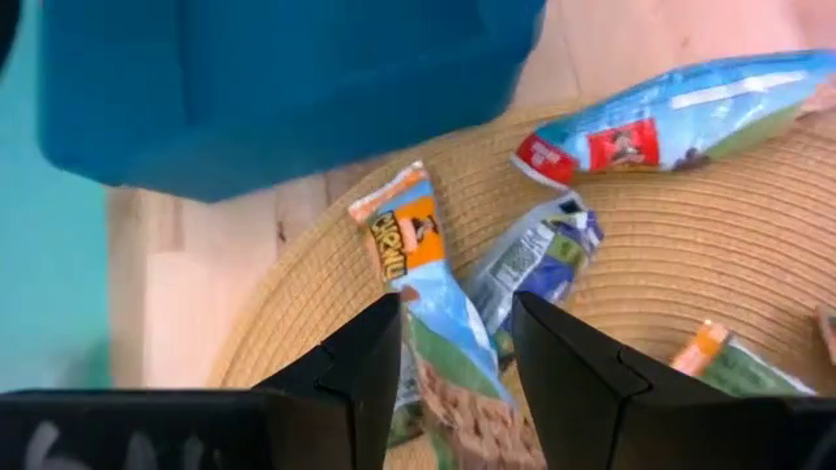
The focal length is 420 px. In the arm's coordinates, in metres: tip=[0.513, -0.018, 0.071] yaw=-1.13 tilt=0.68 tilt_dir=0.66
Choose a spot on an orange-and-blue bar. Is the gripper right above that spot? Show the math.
Orange-and-blue bar: pixel (425, 299)
Spot straight below the gripper: (470, 328)
Gap right in the picture ≈ -0.015 m
Gap up in the picture ≈ 0.010 m
Picture right, in the arm's axes = (cos(yaw), sin(yaw)) = (cos(-1.13), sin(-1.13)) = (0.427, -0.904)
Picture up, in the arm's axes = (-sin(yaw), cos(yaw)) = (0.904, 0.427)
Move = gap right × picture right + gap up × picture up = -0.015 × (0.427, -0.904) + 0.010 × (0.904, 0.427) = (0.003, 0.018) m
Target = tip + move = (0.513, -0.018) + (0.003, 0.018) = (0.516, 0.000) m
Distance to move = √(0.003² + 0.018²) = 0.018 m
Lined up (within 0.02 m)? 0.018 < 0.02, so yes
